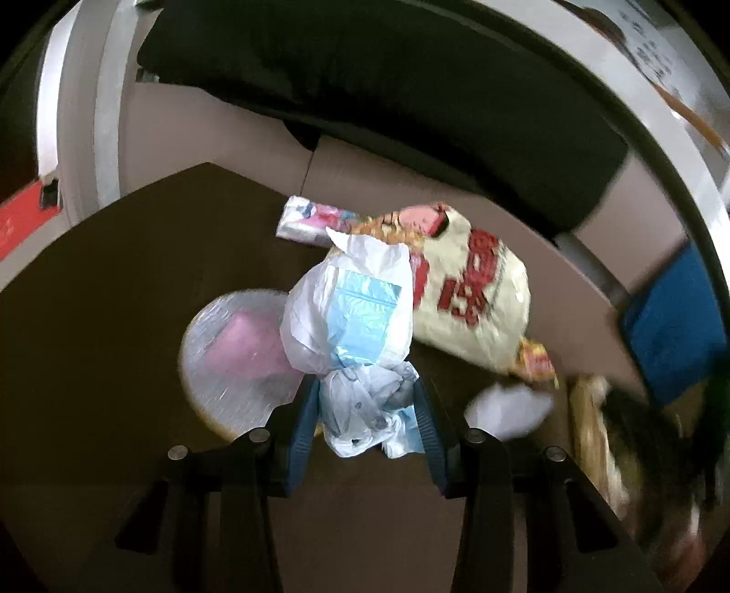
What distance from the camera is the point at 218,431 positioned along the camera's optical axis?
12.8 centimetres

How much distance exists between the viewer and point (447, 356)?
0.241 m

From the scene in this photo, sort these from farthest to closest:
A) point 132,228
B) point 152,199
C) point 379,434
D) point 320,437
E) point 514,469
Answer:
point 152,199 → point 132,228 → point 320,437 → point 379,434 → point 514,469

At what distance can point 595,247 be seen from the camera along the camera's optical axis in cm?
23.8

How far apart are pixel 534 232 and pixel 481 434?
267 millimetres

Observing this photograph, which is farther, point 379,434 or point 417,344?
point 417,344

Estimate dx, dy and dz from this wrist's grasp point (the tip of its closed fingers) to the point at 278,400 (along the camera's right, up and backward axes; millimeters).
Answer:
(-49, -17, -14)

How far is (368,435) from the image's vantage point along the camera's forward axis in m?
0.111

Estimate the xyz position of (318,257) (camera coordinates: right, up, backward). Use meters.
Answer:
(-0.045, 0.047, -0.258)

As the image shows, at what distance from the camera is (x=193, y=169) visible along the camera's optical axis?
0.944 ft

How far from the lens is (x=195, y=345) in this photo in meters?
0.140

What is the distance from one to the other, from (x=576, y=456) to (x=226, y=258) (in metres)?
0.417

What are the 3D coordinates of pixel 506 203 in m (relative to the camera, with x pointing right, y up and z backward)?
(0.145, 0.108, -0.252)

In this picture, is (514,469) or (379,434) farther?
(379,434)

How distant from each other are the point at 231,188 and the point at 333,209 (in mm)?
131

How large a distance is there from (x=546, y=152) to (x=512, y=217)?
8.5 centimetres

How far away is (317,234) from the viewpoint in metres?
0.257

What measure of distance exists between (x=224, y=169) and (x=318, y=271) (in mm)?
304

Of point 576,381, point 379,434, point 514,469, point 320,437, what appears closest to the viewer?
point 514,469

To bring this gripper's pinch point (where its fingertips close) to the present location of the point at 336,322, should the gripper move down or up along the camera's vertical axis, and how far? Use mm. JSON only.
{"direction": "up", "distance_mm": 28}

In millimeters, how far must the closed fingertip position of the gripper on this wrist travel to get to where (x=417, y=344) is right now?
115

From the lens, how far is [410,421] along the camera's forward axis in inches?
4.88

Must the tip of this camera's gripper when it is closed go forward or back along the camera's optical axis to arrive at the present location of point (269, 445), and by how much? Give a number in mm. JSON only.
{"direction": "back", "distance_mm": 58}

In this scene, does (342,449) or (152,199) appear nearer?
(342,449)

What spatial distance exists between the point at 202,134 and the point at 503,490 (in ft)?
1.534

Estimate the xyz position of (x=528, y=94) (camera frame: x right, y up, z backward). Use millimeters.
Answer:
(144, 190, -164)

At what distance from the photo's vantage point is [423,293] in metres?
0.197
